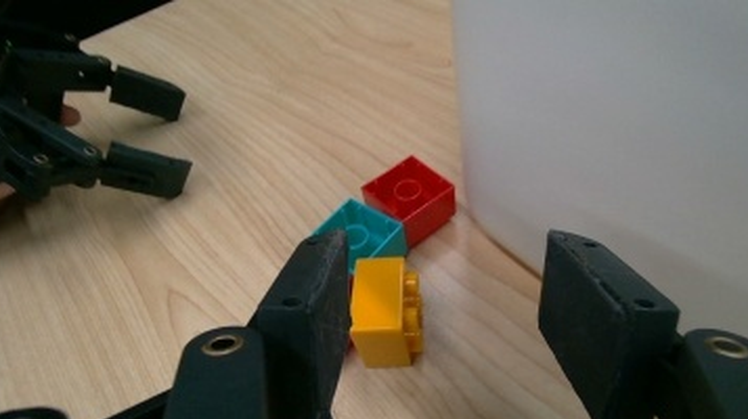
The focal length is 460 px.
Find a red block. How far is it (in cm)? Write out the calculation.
Location: (409, 193)
Edge pixels: (387, 172), (441, 225)
Size in pixels = √((441 - 387)² + (225 - 172)²) = 76 px
Actual size ≈ 3.6 cm
Depth = focal length · actual size / size in pixels = 460 · 3.6 / 76 = 21.8 cm
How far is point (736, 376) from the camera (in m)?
0.061
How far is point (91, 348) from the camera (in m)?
0.204
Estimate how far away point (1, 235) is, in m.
0.258
